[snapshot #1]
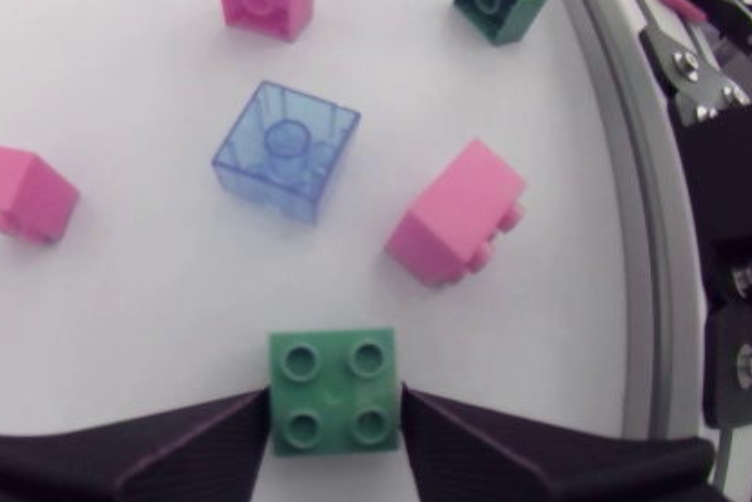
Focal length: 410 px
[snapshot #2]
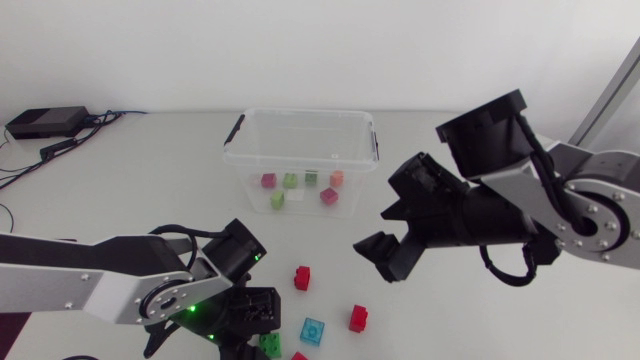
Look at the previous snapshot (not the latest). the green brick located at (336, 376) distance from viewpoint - 101 mm
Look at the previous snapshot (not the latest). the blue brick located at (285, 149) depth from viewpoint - 106 mm
